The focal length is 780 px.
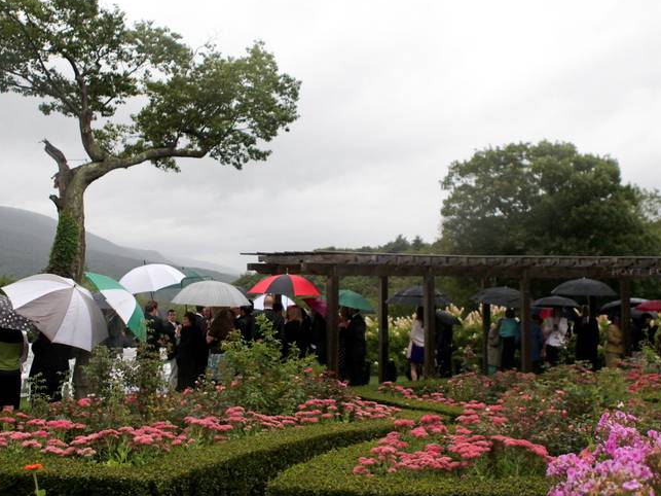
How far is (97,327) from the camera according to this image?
779 centimetres

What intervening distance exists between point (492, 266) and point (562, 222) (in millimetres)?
21369

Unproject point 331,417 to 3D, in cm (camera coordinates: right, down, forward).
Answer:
(1, 183, 852)

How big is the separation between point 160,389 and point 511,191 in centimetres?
2986

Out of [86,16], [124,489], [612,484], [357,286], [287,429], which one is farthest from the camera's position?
[357,286]

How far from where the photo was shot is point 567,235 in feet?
115

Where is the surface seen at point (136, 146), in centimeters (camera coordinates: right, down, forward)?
(-692, -360, 2746)

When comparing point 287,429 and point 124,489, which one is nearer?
point 124,489

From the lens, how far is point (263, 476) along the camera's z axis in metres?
6.66

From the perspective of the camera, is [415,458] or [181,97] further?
[181,97]

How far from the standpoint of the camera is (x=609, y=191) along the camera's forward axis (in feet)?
116

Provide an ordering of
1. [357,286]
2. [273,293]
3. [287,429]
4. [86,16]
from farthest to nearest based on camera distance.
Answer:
[357,286]
[86,16]
[273,293]
[287,429]

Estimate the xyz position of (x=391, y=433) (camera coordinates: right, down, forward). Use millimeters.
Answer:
(519, 1593, 6782)

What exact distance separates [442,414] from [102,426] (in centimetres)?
431

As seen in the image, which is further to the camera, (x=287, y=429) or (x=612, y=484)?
(x=287, y=429)

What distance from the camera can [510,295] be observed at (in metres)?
14.7

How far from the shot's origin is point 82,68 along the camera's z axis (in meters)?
25.5

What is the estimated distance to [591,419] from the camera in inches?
269

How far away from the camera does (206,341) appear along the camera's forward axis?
1102 centimetres

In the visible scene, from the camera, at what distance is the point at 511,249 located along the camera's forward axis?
35197mm

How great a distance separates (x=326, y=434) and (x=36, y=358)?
332cm

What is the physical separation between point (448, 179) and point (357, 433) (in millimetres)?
31469

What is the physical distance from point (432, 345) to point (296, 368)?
184 inches
